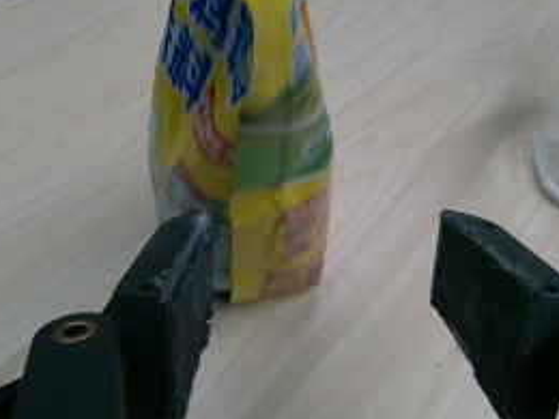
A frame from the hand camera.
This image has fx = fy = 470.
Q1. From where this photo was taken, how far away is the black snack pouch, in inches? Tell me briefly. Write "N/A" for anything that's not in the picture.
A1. N/A

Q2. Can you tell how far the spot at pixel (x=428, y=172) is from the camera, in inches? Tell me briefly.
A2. Close to 11 inches.

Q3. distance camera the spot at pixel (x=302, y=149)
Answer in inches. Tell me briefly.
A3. That's 5 inches.

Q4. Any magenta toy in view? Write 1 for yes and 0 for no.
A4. 0

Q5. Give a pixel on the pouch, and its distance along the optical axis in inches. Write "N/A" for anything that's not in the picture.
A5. (x=248, y=119), 5 inches

